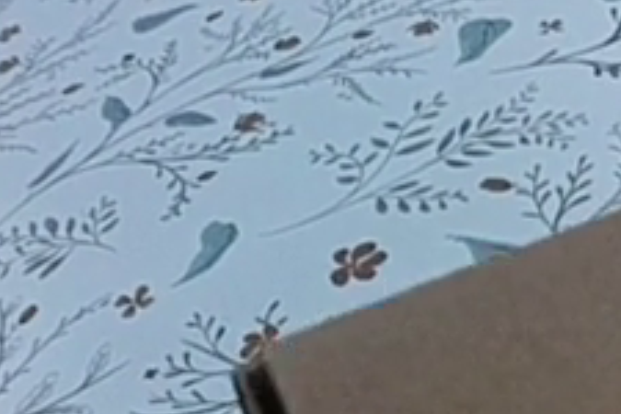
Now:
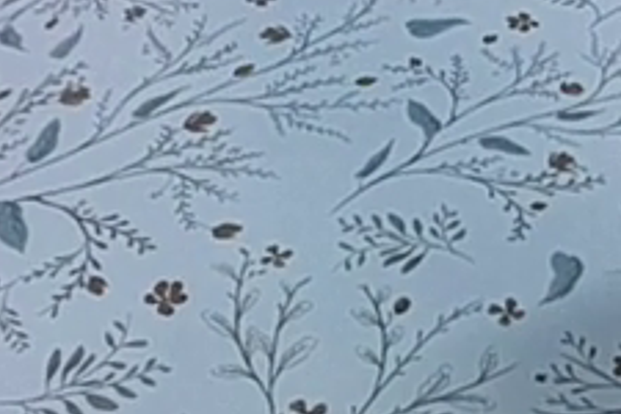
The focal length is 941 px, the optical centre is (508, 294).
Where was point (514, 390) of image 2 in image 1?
[117, 393]
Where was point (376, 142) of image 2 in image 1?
[60, 146]
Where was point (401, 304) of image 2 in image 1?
[27, 313]
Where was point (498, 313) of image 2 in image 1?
[125, 304]
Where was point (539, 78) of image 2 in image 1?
[254, 42]
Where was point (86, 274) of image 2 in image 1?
out of view
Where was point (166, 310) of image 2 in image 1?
out of view
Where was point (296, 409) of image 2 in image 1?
out of view
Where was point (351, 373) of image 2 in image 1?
out of view
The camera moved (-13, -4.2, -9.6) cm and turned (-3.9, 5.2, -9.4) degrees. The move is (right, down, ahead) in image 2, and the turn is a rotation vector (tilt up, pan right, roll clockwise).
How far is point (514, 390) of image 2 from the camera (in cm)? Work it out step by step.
Same point in image 1: (117, 393)
Lens distortion: too large to triangulate
Estimated depth ≈ 32.5 cm
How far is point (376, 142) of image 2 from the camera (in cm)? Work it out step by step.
Same point in image 1: (60, 146)
Lens distortion: too large to triangulate
Estimated depth ≈ 40.5 cm
